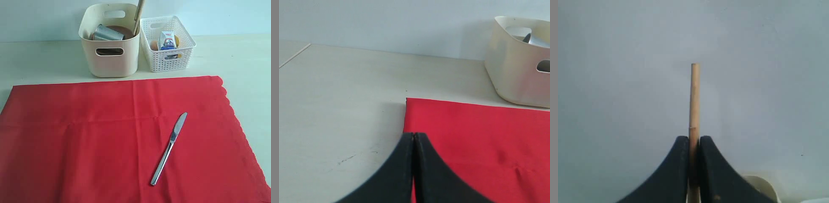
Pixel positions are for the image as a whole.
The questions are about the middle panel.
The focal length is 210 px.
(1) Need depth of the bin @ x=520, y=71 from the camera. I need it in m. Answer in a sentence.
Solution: The bin @ x=520, y=71 sits about 0.435 meters away.
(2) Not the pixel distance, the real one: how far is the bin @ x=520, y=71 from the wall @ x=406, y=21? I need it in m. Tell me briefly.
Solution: Estimated: 0.350 meters.
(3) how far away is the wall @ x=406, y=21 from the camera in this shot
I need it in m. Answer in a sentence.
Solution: It's 0.623 meters away.
